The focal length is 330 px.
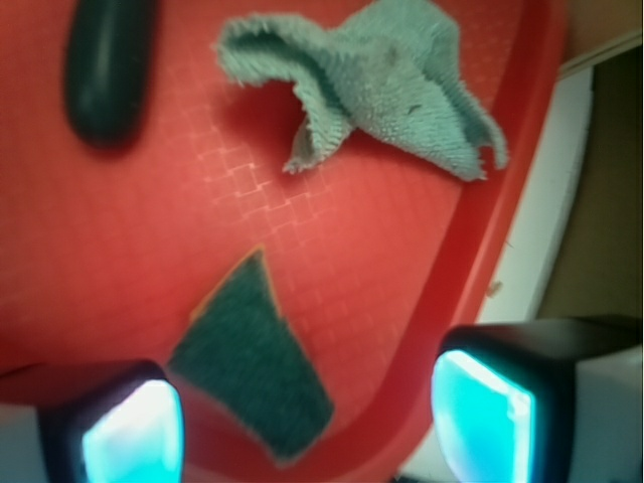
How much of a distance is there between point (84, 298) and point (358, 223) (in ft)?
0.349

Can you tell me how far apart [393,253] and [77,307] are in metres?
0.122

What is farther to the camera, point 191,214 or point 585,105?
point 585,105

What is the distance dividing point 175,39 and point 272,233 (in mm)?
80

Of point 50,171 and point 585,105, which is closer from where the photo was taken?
point 50,171

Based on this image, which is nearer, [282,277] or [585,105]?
[282,277]

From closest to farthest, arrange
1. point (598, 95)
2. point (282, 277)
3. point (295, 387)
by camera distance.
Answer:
point (295, 387) < point (282, 277) < point (598, 95)

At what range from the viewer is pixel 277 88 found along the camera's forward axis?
125 millimetres

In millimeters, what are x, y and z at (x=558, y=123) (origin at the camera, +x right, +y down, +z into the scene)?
(126, -61, 154)

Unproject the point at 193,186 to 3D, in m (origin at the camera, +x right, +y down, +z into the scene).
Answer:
(-0.041, -0.022, 0.121)

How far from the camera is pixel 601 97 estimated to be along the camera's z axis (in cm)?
15.7

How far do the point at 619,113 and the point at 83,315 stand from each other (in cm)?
26.5

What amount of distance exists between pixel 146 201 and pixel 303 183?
5.8 centimetres

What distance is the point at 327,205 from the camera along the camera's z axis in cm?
13.1

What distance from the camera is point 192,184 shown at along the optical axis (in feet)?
0.399

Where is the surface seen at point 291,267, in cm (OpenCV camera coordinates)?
(-0.6, 0.8, 13.0)

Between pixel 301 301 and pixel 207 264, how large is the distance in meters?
0.039

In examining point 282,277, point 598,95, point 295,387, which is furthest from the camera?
point 598,95

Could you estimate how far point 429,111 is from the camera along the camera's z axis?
0.373 feet

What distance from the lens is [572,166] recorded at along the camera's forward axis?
0.157 metres

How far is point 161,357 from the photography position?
121mm

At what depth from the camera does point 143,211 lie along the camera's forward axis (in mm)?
119

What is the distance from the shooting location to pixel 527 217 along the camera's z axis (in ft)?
0.500
